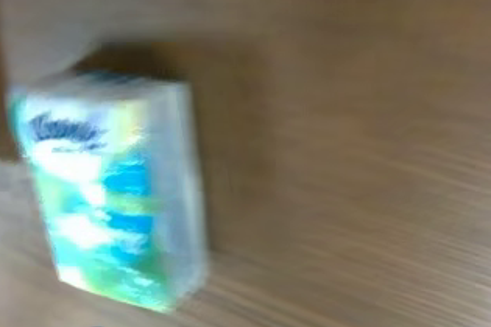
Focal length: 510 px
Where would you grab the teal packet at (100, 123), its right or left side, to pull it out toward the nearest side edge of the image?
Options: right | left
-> left
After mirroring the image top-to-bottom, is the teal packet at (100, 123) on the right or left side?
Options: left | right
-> left
